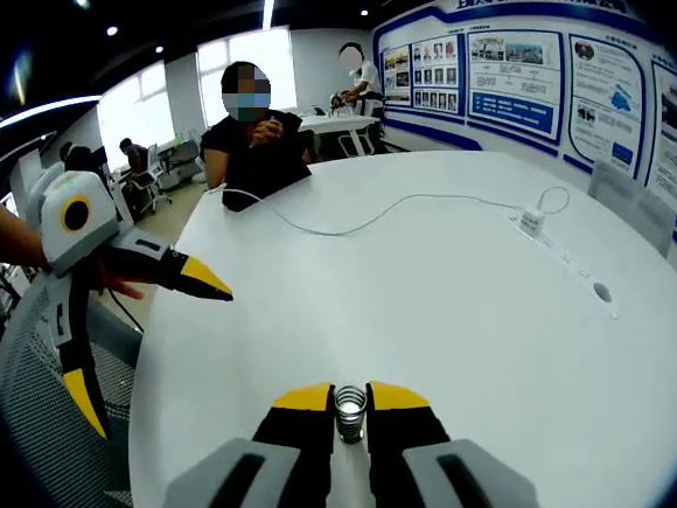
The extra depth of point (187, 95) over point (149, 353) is 114.1 inches.
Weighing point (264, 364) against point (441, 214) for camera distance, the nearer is point (264, 364).
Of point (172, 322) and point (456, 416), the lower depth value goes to point (456, 416).
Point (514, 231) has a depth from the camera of 12.9 inches.
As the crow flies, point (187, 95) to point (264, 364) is 194.7 inches.
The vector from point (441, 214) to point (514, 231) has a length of 5.1 inches.
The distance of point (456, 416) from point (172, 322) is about 12.1 inches.
